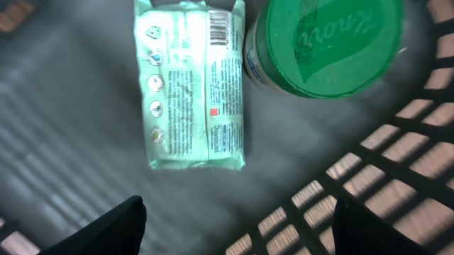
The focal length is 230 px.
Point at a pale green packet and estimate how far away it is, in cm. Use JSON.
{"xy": [191, 84], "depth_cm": 16.3}
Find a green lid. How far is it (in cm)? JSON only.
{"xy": [326, 46], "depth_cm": 10.6}
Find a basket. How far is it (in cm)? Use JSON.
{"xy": [397, 163], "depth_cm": 15.2}
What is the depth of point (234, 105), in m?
0.170
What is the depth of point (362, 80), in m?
0.109
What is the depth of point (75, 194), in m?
0.201
